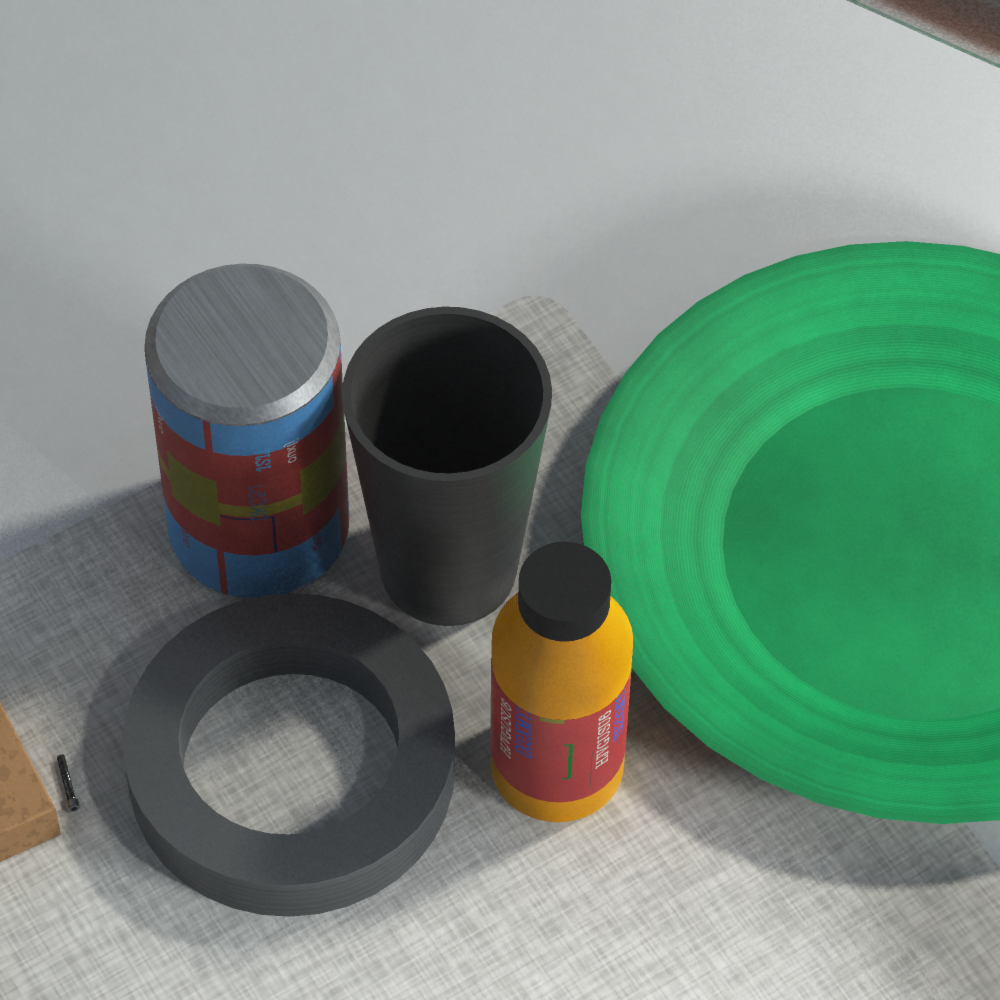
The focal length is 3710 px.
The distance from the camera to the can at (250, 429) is 124 centimetres.
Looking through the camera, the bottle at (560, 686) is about 121 centimetres away.
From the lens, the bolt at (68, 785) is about 129 centimetres away.
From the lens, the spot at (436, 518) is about 125 centimetres away.
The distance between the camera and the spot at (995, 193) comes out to 144 centimetres.
